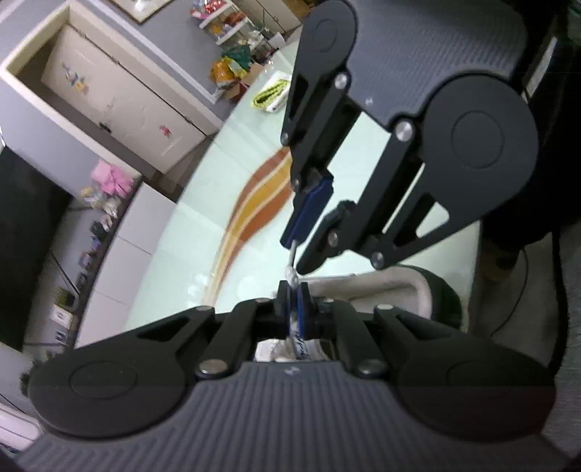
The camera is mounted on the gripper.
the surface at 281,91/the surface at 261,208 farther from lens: the surface at 281,91
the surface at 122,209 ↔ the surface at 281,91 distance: 4.3 ft
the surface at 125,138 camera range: 7.6 ft
